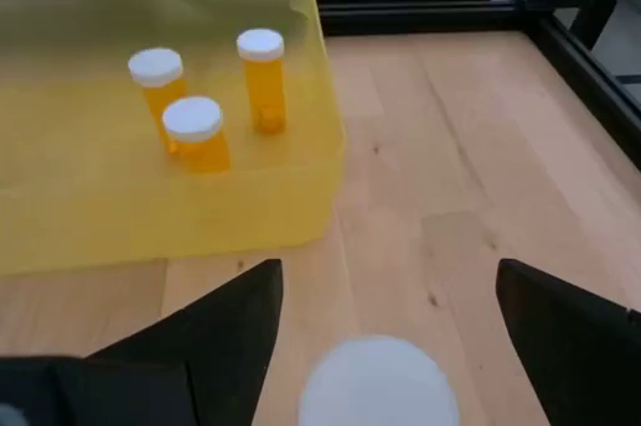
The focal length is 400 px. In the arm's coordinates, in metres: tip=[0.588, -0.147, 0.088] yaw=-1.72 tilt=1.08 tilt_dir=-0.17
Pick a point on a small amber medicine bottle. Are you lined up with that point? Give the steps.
Small amber medicine bottle: at (262, 46)
Where the gripper would land if lowered vertically: (367, 379)
Gap right in the image ≈ -0.061 m
Gap up in the image ≈ 0.158 m
Image right, in the arm's axes = (cos(yaw), sin(yaw)) = (cos(-1.72), sin(-1.72)) = (-0.149, -0.989)
Image up, in the arm's axes = (-sin(yaw), cos(yaw)) = (0.989, -0.149)
Move = gap right × image right + gap up × image up = -0.061 × (-0.149, -0.989) + 0.158 × (0.989, -0.149) = (0.165, 0.037) m
Goal = tip + move = (0.588, -0.147) + (0.165, 0.037) = (0.753, -0.110) m
Length of the move = √(0.165² + 0.037²) = 0.169 m
Lined up (within 0.02 m)? 0.169 ≥ 0.02, so no
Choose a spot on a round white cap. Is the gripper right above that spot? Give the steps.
Round white cap: at (377, 384)
Where the gripper would land if lowered vertically: (367, 379)
Gap right in the image ≈ -0.003 m
Gap up in the image ≈ -0.023 m
Image right, in the arm's axes = (cos(yaw), sin(yaw)) = (cos(-1.72), sin(-1.72)) = (-0.149, -0.989)
Image up, in the arm's axes = (-sin(yaw), cos(yaw)) = (0.989, -0.149)
Move = gap right × image right + gap up × image up = -0.003 × (-0.149, -0.989) + (-0.023) × (0.989, -0.149) = (-0.022, 0.006) m
Goal = tip + move = (0.588, -0.147) + (-0.022, 0.006) = (0.566, -0.141) m
Length of the move = √((-0.022)² + 0.006²) = 0.023 m
Lined up (within 0.02 m)? 0.023 ≥ 0.02, so no
